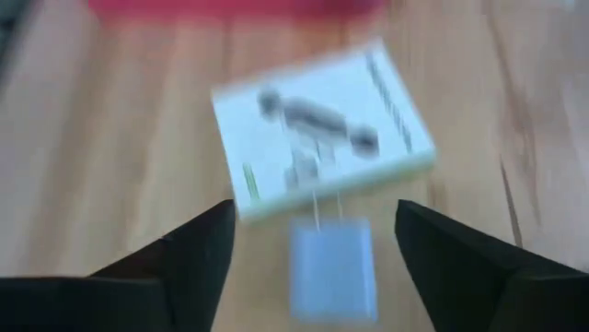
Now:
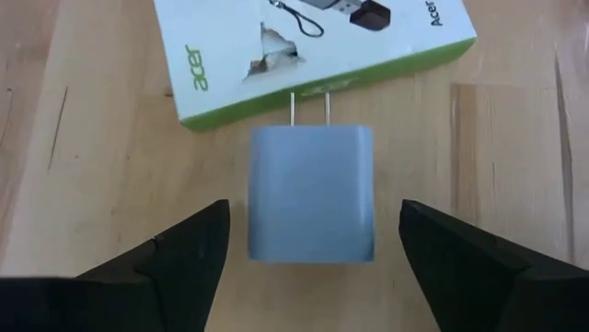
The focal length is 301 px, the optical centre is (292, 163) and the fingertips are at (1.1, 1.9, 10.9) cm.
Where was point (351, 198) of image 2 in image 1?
[358, 277]
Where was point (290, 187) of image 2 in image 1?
[317, 269]
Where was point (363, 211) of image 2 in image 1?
[367, 285]
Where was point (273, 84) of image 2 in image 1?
[302, 189]
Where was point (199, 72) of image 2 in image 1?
[252, 181]
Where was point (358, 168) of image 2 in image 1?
[362, 256]
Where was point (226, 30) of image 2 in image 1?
[269, 153]
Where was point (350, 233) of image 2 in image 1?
[359, 298]
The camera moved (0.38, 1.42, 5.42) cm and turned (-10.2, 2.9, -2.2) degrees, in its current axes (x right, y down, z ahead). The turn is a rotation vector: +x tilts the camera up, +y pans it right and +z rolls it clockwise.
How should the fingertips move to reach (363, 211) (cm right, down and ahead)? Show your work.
Match in image 1: (367, 285)
Lens distortion: small
With the camera's turn undone = (367, 285) rotated by (10.2, -2.9, 2.2) degrees = (344, 228)
Parallax in x = 344 - 363 = -19 px
Pixels from centre = 344 - 292 = 52 px
Depth = (focal length * move right - pixels from centre * move ahead) / parallax = (301 * 0.38 - 52 * 5.42) / (-19) = (114.38 - 281.84) / (-19) = -167.46 / (-19) = 8.8 cm
Right of the camera = (x - centre x) * depth / focal length = (363 - 292) * 8.8 / 301 = 2.1 cm
Down from the camera = (y - centre y) * depth / focal length = (211 - 163) * 8.8 / 301 = 1.4 cm
From the fingertips = (right, down, depth) - fingertips = (2.1, 1.4, 8.8) - (1.1, 1.9, 10.9) = (1.0, -0.5, -2.1) cm
If I closed now, would that point be between the fingertips? maybe
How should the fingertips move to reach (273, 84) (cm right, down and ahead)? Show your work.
Match in image 1: (302, 189)
Lens distortion: small
With the camera's turn undone = (302, 189) rotated by (10.2, -2.9, 2.2) degrees = (287, 135)
Parallax in y = 135 - 84 = 51 px
Pixels from centre = 135 - 163 = -28 px
Depth = (focal length * move down - pixels from centre * move ahead) / parallax = (301 * 1.42 - (-28) * 5.42) / 51 = (427.42 - (-151.76)) / 51 = 579.18 / 51 = 11.4 cm
Right of the camera = (x - centre x) * depth / focal length = (273 - 292) * 11.4 / 301 = -0.7 cm
Down from the camera = (y - centre y) * depth / focal length = (84 - 163) * 11.4 / 301 = -3.0 cm
From the fingertips = (right, down, depth) - fingertips = (-0.7, -3.0, 11.4) - (1.1, 1.9, 10.9) = (-1.8, -4.9, 0.5) cm
If I closed now, would that point be between the fingertips? no
